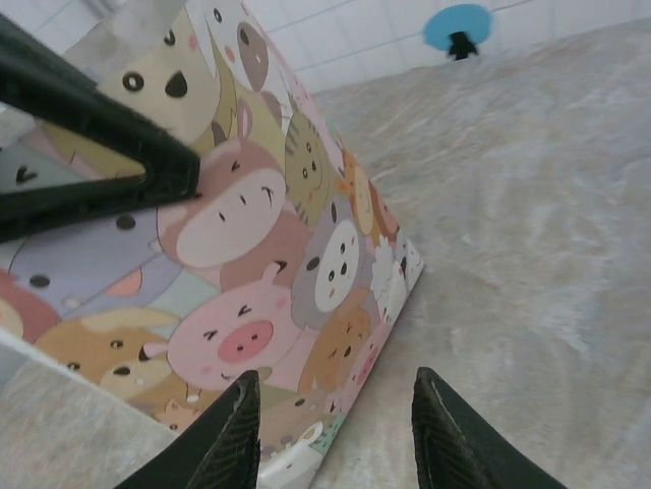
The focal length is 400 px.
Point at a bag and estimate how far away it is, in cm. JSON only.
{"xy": [281, 274], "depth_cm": 19.4}
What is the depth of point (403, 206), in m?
0.40
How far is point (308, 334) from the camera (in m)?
0.22
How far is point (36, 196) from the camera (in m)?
0.10
